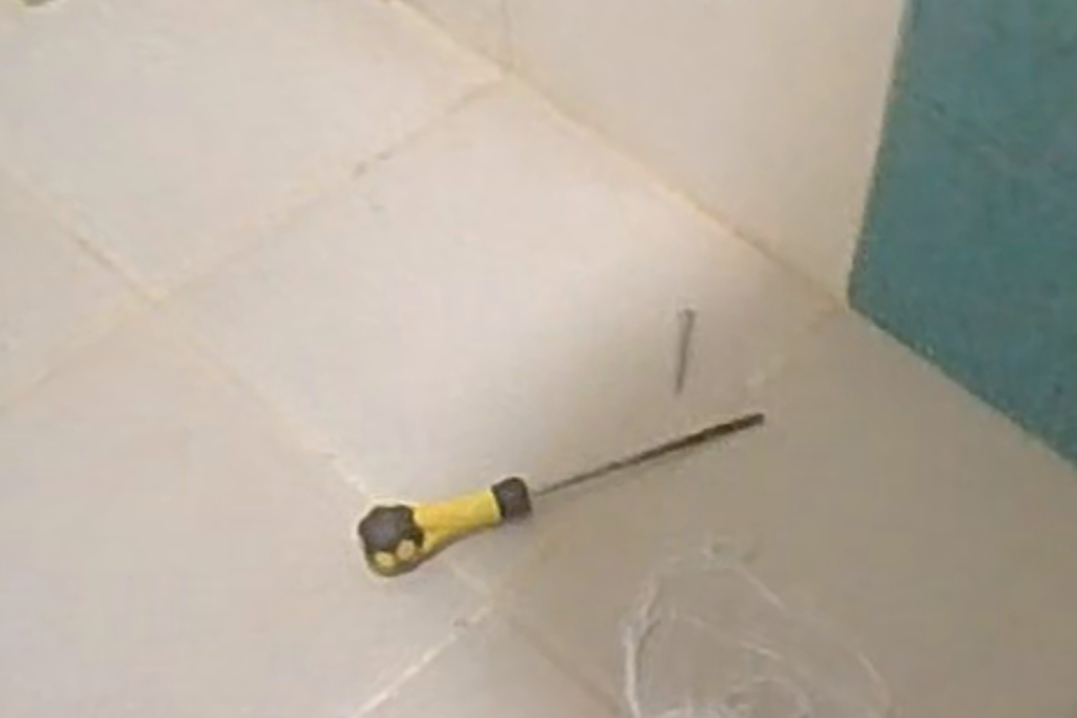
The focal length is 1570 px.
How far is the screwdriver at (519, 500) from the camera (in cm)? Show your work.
Edges: (367, 570), (760, 413)
Actual size across the view ~ 24.1 cm
Apparent size = sqrt((760 - 367)**2 + (570 - 413)**2) = 423 px
Distance from the camera = focal length * actual size / apparent size = 1570 * 24.1 / 423 = 89.4 cm
